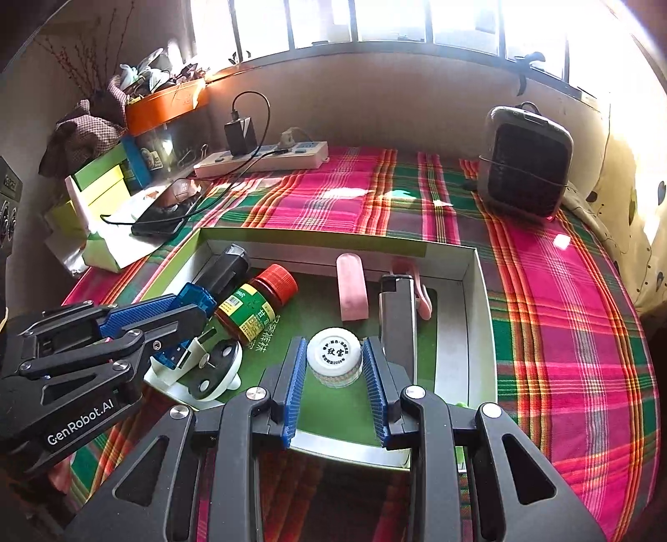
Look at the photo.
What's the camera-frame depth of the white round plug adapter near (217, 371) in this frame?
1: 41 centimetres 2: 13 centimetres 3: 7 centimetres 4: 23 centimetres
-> 2
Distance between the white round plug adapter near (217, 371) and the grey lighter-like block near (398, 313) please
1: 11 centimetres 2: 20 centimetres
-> 1
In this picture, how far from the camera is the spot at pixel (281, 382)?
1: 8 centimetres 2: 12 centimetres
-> 1
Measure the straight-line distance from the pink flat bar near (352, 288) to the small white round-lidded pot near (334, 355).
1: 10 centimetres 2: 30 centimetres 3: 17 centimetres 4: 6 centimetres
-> 4
